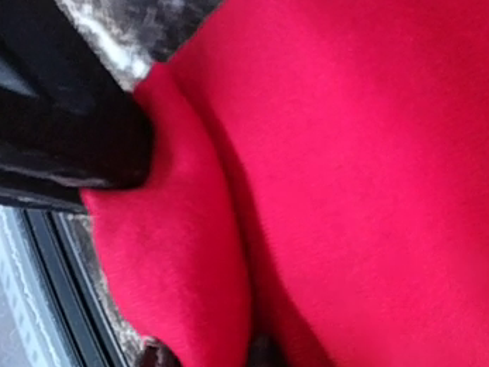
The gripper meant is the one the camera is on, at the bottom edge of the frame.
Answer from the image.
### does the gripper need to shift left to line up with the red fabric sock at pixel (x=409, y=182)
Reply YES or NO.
NO

